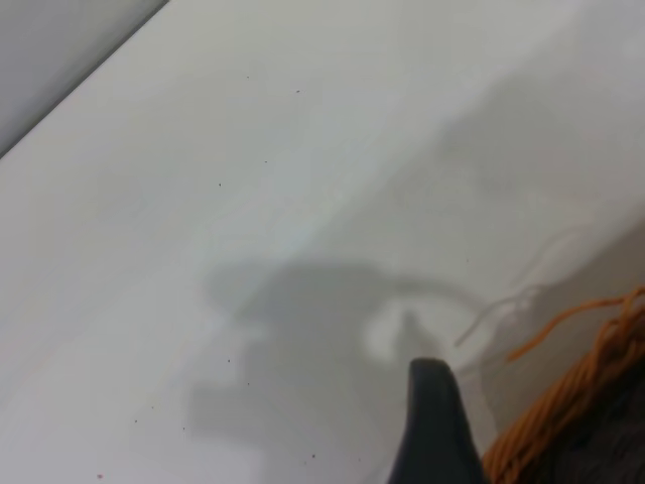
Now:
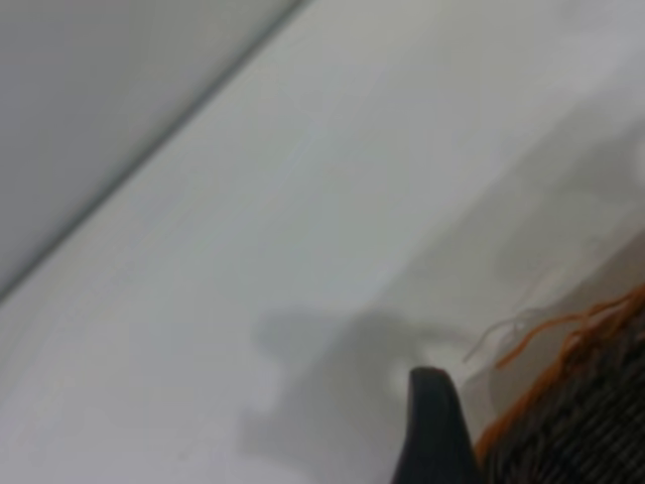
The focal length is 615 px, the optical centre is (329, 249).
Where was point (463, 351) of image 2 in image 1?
[455, 334]
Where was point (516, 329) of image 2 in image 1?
[519, 308]
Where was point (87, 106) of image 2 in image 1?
out of view
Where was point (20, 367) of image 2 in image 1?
out of view
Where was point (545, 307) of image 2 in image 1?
[553, 281]
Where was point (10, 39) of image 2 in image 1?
out of view
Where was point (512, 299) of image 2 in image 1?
[514, 273]
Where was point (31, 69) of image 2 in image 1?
out of view
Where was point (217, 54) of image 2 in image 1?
out of view
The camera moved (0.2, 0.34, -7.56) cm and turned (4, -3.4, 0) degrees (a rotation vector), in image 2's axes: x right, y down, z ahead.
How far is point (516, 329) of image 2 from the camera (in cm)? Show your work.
In image 1: (519, 308)
Lens distortion: small
Without the rotation = (519, 308) rotated by (-4, 3.4, 0) degrees = (562, 353)
Disparity in x = 562 - 516 = 46 px
Pixels from centre = 562 - 329 = 233 px
Depth = (focal length * move right - pixels from centre * move ahead) / disparity = (615 * 0.2 - 233 * (-7.56)) / 46 = (123 - (-1761.48)) / 46 = 1884.48 / 46 = 41.0 cm
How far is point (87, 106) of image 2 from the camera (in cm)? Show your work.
In image 1: out of view, so can't triangulate
Depth ~ 40.4 cm
